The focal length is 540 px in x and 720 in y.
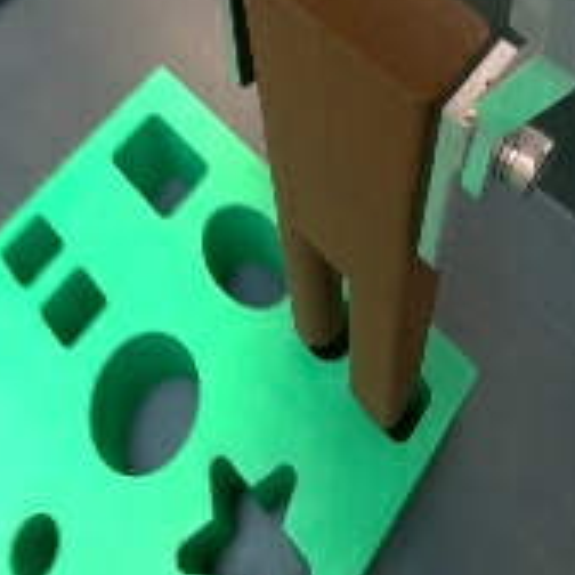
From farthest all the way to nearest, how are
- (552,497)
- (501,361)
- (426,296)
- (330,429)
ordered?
(501,361) → (552,497) → (330,429) → (426,296)

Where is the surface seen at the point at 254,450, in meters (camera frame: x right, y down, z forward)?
(-0.014, 0.055, 0.247)

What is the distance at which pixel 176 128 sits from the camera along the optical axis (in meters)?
0.315

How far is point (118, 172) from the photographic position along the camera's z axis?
1.011 feet

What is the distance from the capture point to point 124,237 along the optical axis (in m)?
0.292

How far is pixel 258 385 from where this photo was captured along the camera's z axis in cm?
25.7

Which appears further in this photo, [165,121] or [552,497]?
[165,121]

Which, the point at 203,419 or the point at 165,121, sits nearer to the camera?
the point at 203,419

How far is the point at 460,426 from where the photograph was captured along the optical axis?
0.949ft

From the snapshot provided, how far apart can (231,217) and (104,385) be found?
9.3 cm

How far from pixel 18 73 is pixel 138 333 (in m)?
0.236

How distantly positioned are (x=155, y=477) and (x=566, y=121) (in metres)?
0.257

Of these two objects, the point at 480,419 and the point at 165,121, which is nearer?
the point at 480,419

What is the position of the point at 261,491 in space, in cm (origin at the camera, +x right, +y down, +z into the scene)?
(-1.1, 7.0, 25.1)

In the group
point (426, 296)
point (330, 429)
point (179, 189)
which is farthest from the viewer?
point (179, 189)

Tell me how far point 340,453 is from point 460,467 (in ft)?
0.262

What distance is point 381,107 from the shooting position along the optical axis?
4.49 inches

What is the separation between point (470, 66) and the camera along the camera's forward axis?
106mm

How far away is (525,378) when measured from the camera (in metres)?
0.295

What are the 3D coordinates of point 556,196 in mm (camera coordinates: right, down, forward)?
(169, -43, 325)

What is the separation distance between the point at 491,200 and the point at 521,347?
0.076 meters

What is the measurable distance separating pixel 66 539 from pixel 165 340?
80 millimetres

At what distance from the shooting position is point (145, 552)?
23.6 cm
